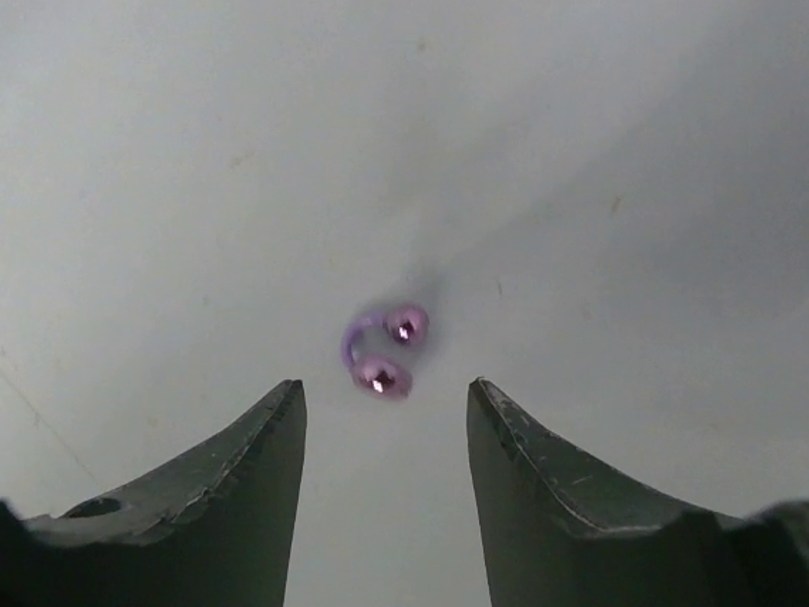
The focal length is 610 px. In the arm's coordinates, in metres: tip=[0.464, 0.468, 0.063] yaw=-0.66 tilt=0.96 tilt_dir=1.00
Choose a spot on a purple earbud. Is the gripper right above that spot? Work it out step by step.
Purple earbud: pixel (376, 373)
Spot straight below the gripper: (400, 387)
Gap right in the picture ≈ -0.007 m
Gap up in the picture ≈ 0.004 m
Picture right, in the arm's axes = (cos(yaw), sin(yaw)) = (cos(-0.66), sin(-0.66)) = (0.790, -0.613)
Picture up, in the arm's axes = (-sin(yaw), cos(yaw)) = (0.613, 0.790)
Move = gap right × picture right + gap up × picture up = -0.007 × (0.790, -0.613) + 0.004 × (0.613, 0.790) = (-0.003, 0.007) m
New position = tip + move = (0.464, 0.468) + (-0.003, 0.007) = (0.461, 0.475) m
Distance to move = √((-0.003)² + 0.007²) = 0.008 m
Lined up (within 0.02 m)? 0.008 < 0.02, so yes
